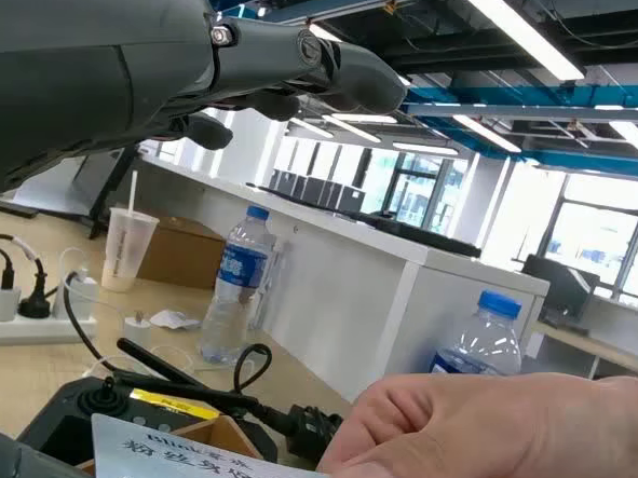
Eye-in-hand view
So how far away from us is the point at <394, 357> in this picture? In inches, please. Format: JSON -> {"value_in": 14.6}
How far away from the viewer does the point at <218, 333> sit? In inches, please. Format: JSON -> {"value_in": 24.5}
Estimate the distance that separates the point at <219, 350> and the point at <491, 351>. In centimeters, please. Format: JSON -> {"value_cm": 38.0}
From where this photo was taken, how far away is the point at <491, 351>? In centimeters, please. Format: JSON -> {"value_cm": 35.8}
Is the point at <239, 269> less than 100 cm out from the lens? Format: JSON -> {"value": true}
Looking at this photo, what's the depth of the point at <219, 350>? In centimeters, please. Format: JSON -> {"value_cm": 62.3}
